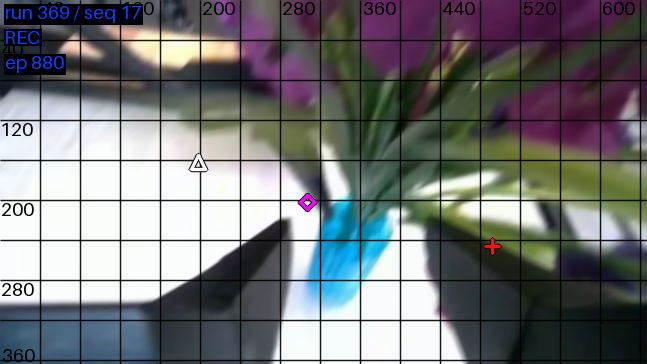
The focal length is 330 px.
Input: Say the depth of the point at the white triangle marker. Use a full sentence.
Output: Seen from the camera, the point at the white triangle marker lies at a depth of 40.5cm.
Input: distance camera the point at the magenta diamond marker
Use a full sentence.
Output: The point at the magenta diamond marker is at a depth of 38.7cm.
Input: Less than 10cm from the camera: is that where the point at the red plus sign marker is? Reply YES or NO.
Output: YES
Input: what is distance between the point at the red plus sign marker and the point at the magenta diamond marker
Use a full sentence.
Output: As the crow flies, the point at the red plus sign marker to the point at the magenta diamond marker is 31.0cm.
